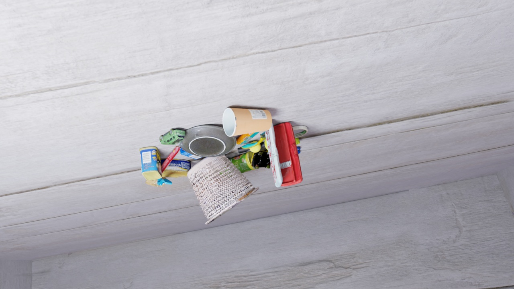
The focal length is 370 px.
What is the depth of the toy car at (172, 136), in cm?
108.6
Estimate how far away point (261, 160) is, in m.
1.34
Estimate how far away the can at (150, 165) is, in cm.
119.5
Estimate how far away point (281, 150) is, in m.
1.07
